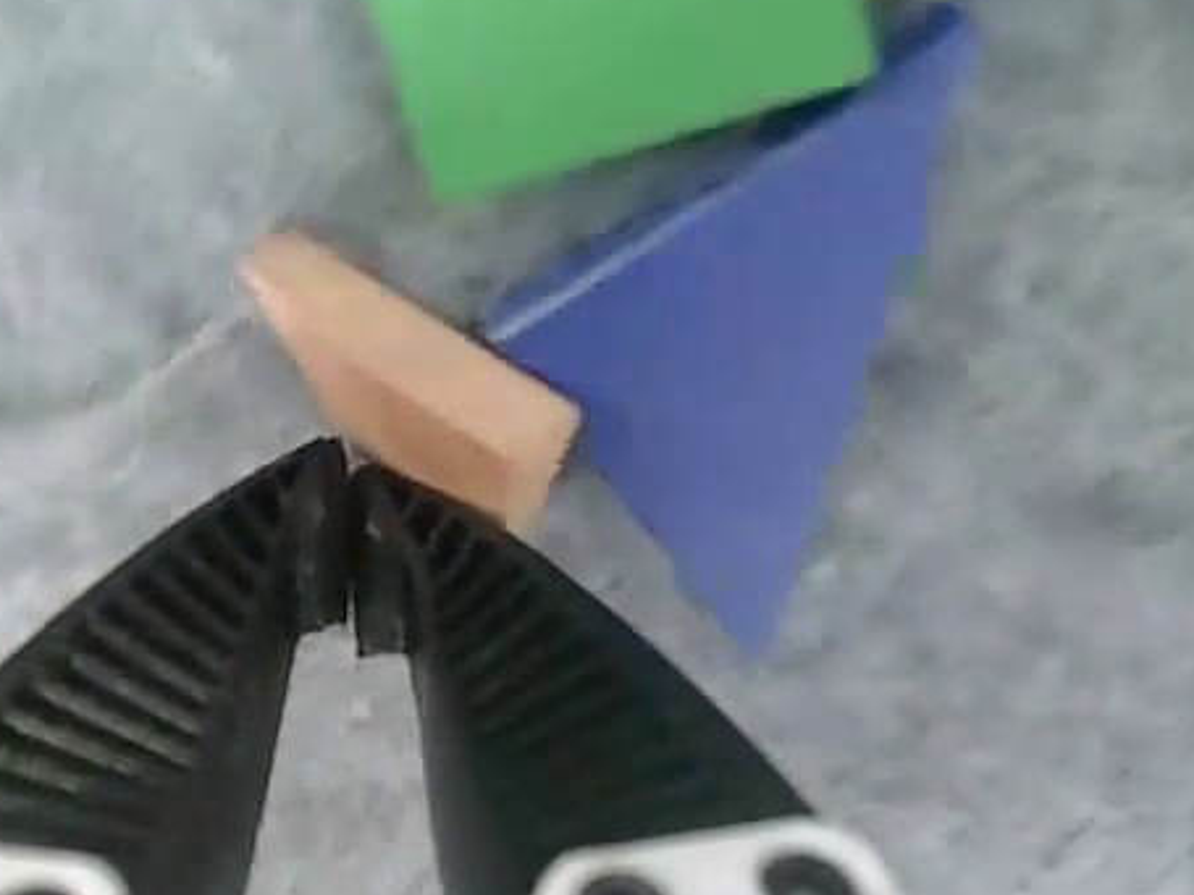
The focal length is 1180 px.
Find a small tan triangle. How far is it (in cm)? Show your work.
Position in the image: (431, 402)
Edges: (250, 291), (553, 479)
Span in the image = sqrt((553 - 250)^2 + (479 - 291)^2) = 357 px
Real span ≈ 3.5 cm
Depth = focal length * real span / span in the image = 1180 * 3.5 / 357 = 11.6 cm
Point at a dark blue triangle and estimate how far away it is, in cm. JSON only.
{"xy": [712, 334], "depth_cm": 11.0}
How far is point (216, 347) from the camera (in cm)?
11.9
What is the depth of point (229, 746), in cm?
8.7
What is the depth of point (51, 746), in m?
0.085
